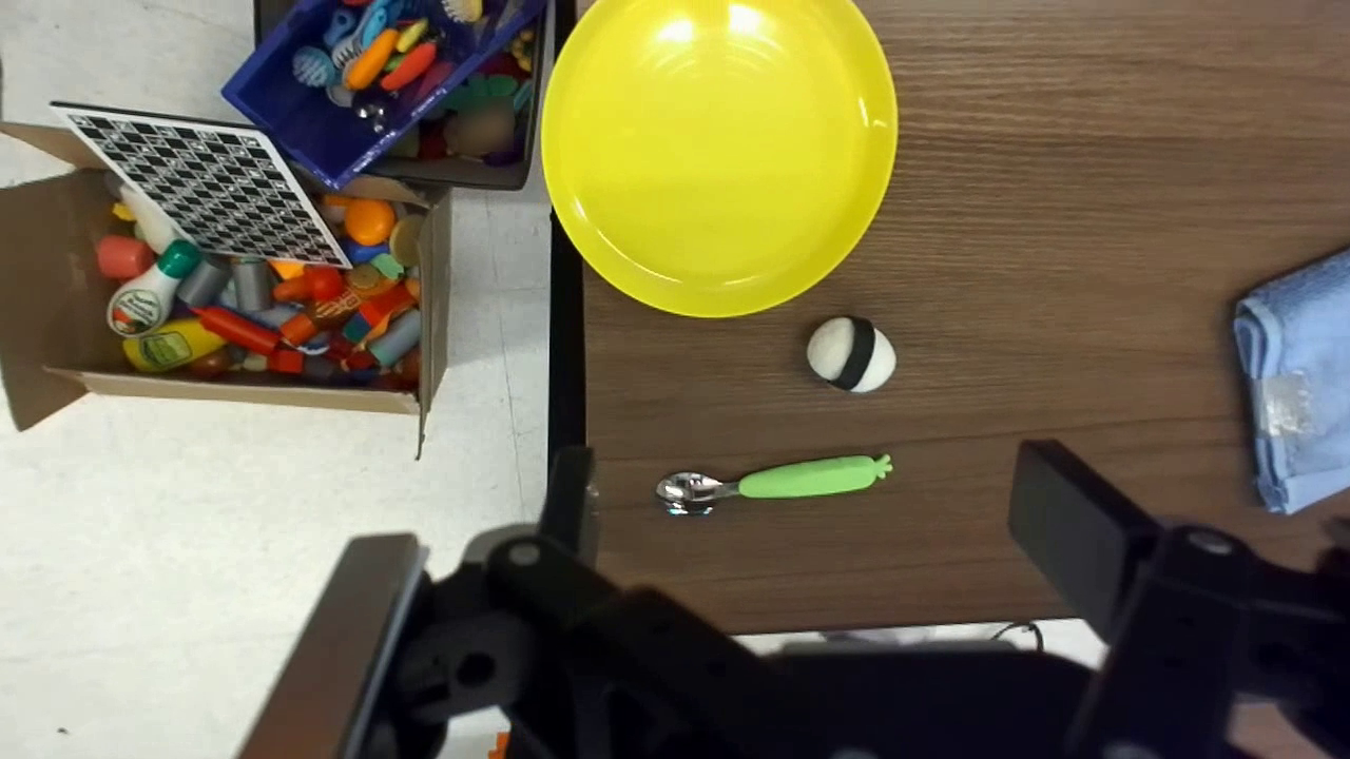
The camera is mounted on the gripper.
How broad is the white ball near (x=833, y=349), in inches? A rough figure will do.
2 in
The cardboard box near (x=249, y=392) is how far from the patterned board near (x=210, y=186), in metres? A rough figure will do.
0.27 m
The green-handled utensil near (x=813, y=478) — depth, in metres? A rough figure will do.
0.48 m
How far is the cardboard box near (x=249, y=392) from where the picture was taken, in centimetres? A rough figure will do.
96 cm
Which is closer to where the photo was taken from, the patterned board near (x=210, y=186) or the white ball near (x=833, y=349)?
The white ball
